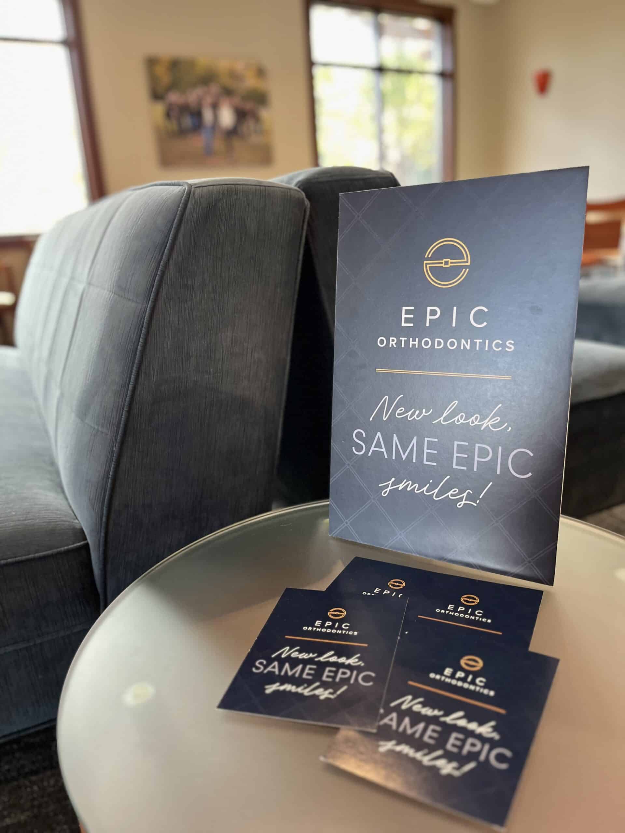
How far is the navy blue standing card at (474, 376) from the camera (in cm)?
49.4
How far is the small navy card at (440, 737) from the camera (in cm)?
35.0
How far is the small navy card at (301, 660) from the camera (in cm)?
41.5
